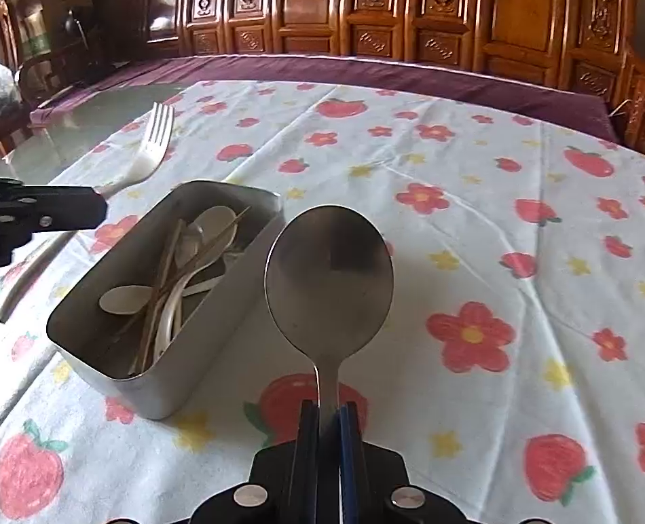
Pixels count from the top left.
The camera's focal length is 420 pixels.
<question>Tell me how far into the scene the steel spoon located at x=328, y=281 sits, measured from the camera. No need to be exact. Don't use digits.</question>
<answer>Fourteen centimetres</answer>
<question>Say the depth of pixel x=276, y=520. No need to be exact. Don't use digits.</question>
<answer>Seven centimetres</answer>
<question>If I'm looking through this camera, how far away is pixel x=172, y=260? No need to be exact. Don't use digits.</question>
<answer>Thirty-six centimetres</answer>
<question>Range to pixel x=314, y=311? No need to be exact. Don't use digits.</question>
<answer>Thirteen centimetres</answer>
